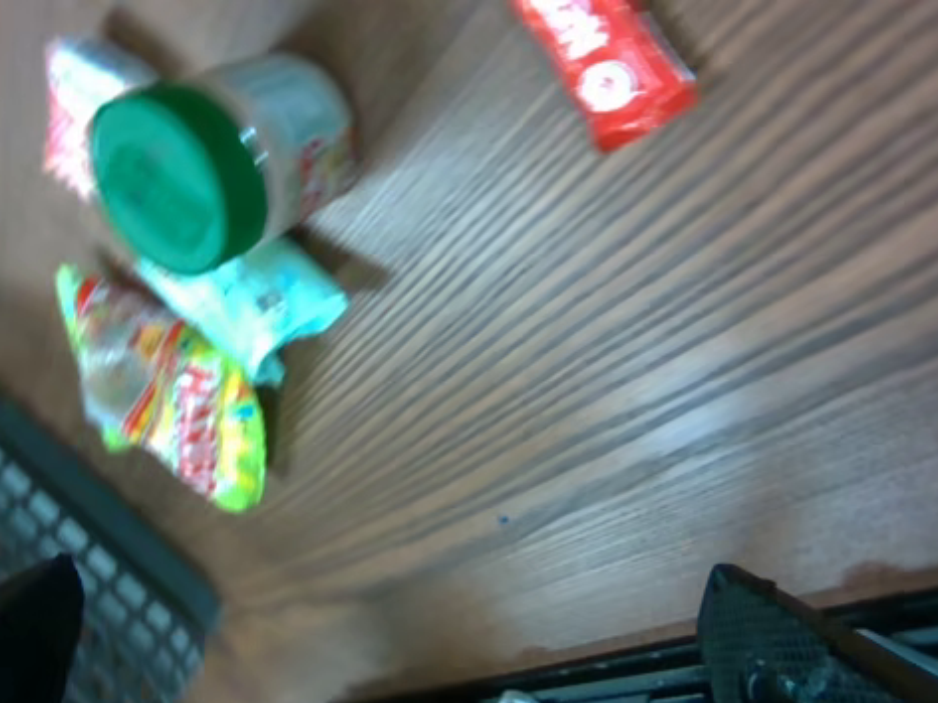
Q1. If the camera image is displayed rotated a half-turn, which side, right or left, would the red stick packet at <630, 82> be on relative to the jar at <221, 149>?
[A] right [B] left
A1. B

Q2. From the camera's view, would pushing the jar at <221, 149> on its right side make it slide toward the red stick packet at <630, 82>?
[A] no [B] yes
A2. A

